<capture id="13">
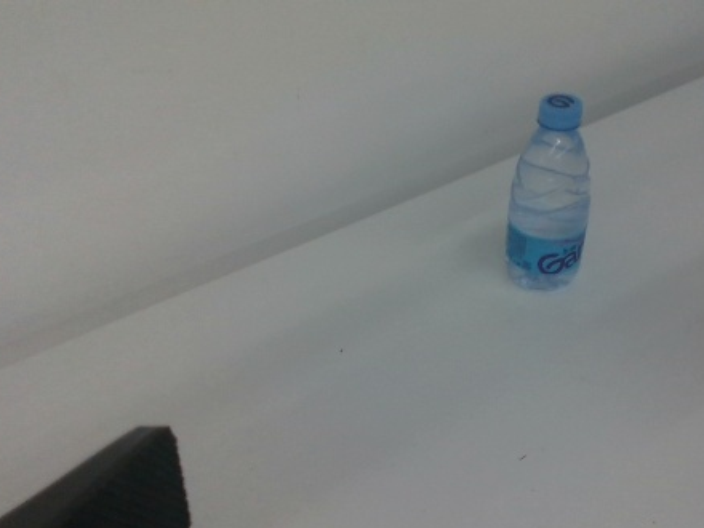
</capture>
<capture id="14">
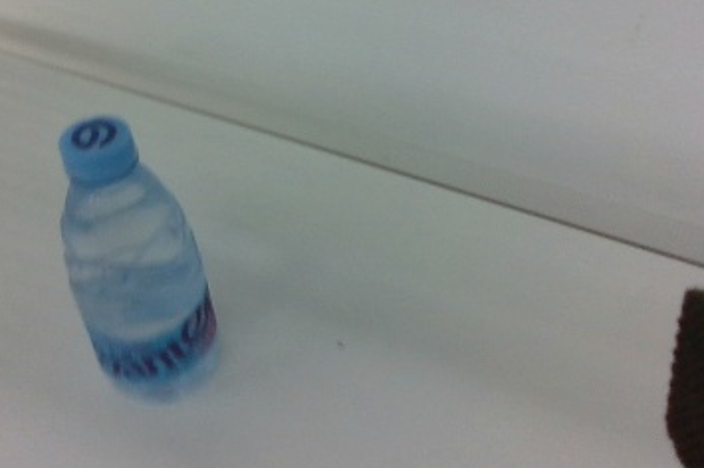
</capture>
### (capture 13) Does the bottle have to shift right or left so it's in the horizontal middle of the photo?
Left.

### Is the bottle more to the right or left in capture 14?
Left.

